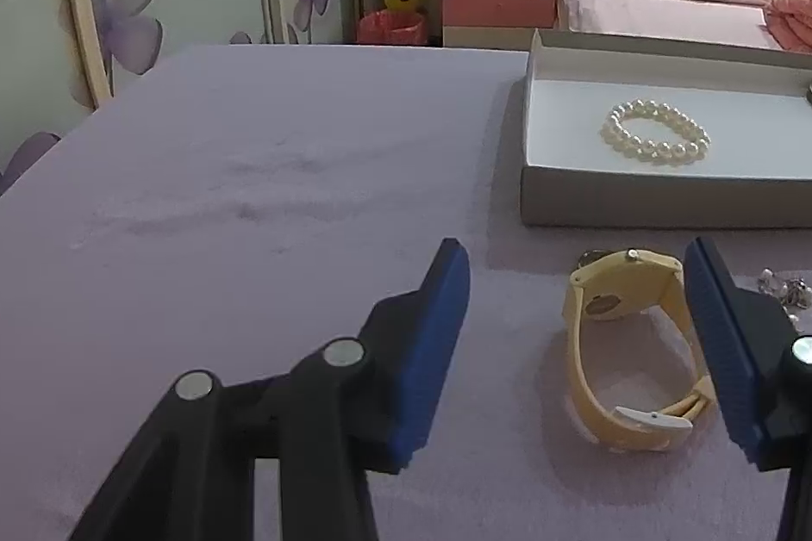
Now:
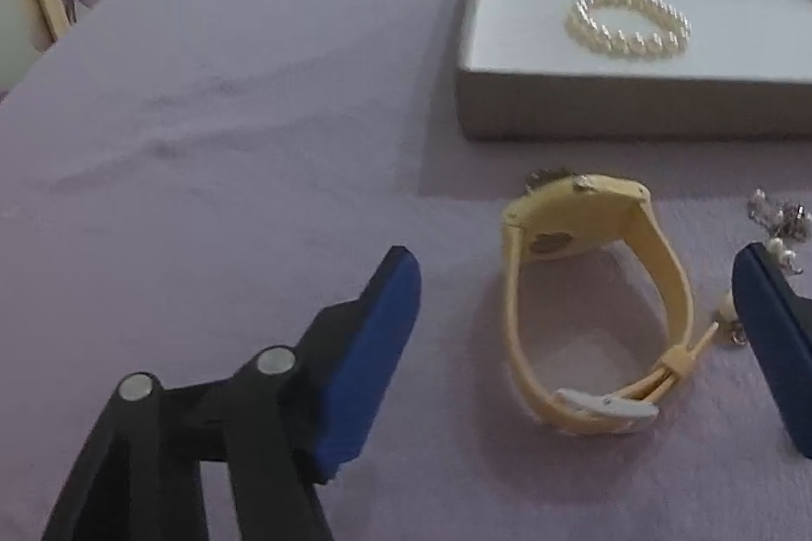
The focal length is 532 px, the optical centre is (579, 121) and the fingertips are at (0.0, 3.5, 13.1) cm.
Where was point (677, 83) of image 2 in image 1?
[697, 182]
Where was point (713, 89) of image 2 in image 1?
[728, 186]
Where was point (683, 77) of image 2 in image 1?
[703, 177]
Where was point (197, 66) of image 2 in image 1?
[274, 140]
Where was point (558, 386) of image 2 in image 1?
[614, 405]
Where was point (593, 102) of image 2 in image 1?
[632, 196]
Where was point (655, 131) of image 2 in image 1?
[679, 222]
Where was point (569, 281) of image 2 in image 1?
[616, 336]
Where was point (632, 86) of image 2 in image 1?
[659, 184]
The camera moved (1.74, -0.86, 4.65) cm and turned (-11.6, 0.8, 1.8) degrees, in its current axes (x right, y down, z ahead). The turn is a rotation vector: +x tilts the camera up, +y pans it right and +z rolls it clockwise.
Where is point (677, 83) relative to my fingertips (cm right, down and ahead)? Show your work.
Match in image 1: (697, 182)
Lens distortion: too large to triangulate
Depth ≈ 20.6 cm
Right of the camera = (x − centre x) × depth / focal length = (677 − 579) × 20.6 / 532 = 3.8 cm
Down from the camera = (y − centre y) × depth / focal length = (83 − 121) × 20.6 / 532 = -1.5 cm
From the fingertips = (right, down, depth) − fingertips = (3.8, -1.5, 20.6) − (0.0, 3.5, 13.1) = (3.8, -5.0, 7.5) cm
Would closing now pinch that exact spot? no
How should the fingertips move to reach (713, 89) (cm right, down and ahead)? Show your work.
Match in image 1: (728, 186)
Lens distortion: too large to triangulate
Depth ≈ 20.9 cm
Right of the camera = (x − centre x) × depth / focal length = (713 − 579) × 20.9 / 532 = 5.3 cm
Down from the camera = (y − centre y) × depth / focal length = (89 − 121) × 20.9 / 532 = -1.3 cm
From the fingertips = (right, down, depth) − fingertips = (5.3, -1.3, 20.9) − (0.0, 3.5, 13.1) = (5.3, -4.8, 7.8) cm
Would closing now pinch that exact spot? no
